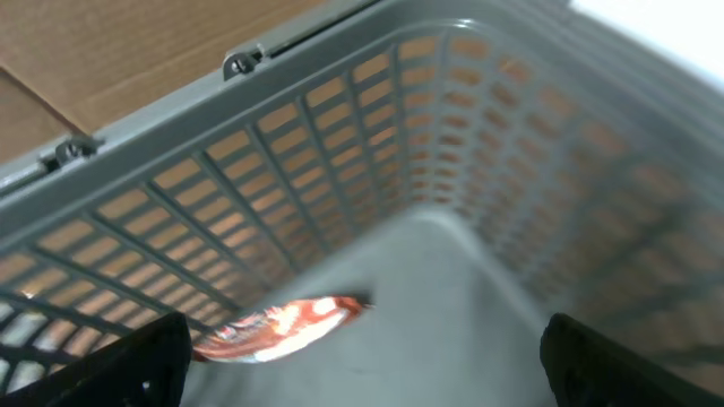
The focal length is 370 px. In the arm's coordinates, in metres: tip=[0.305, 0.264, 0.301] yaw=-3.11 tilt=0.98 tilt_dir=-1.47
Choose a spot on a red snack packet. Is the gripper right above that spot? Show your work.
Red snack packet: pixel (267, 335)
Where the gripper would land: (396, 389)
Offset right in the picture ≈ -0.125 m
Offset up in the picture ≈ 0.048 m
Picture right, in the arm's axes = (cos(yaw), sin(yaw)) = (cos(-3.11), sin(-3.11)) = (-1.000, -0.032)
Picture up, in the arm's axes = (-sin(yaw), cos(yaw)) = (0.032, -1.000)
Move = offset right × picture right + offset up × picture up = -0.125 × (-1.000, -0.032) + 0.048 × (0.032, -1.000) = (0.127, -0.044) m
Target = tip + move = (0.305, 0.264) + (0.127, -0.044) = (0.432, 0.220) m
Distance to move = √(0.127² + (-0.044)²) = 0.134 m
Lined up (within 0.02 m)? 0.134 ≥ 0.02, so no
